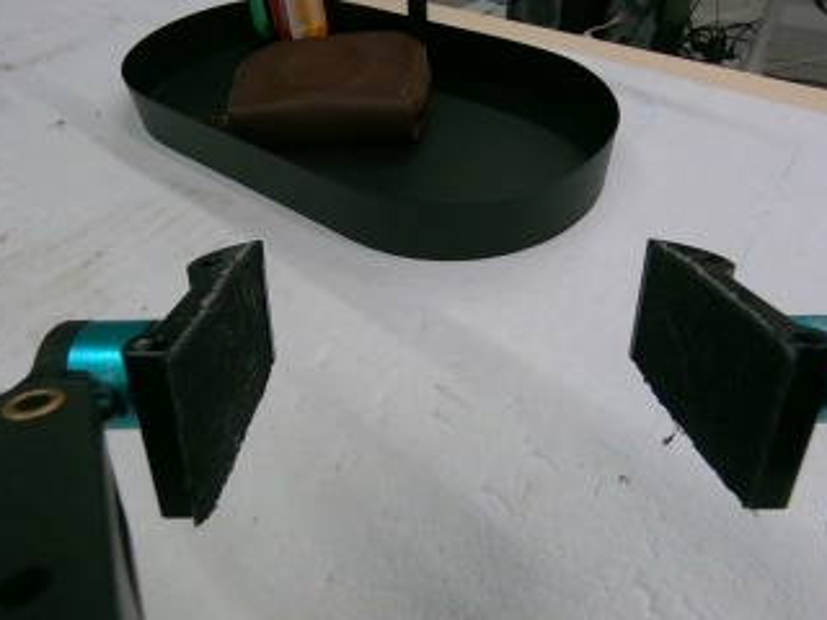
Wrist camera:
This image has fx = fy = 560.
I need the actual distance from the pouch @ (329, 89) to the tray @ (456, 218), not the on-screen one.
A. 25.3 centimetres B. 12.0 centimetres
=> B. 12.0 centimetres
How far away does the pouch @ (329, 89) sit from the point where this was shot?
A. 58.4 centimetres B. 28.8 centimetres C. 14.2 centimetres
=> B. 28.8 centimetres
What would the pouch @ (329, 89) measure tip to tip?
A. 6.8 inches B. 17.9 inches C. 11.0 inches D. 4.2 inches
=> D. 4.2 inches
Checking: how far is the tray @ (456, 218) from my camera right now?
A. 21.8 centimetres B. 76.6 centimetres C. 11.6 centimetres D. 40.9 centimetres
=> A. 21.8 centimetres
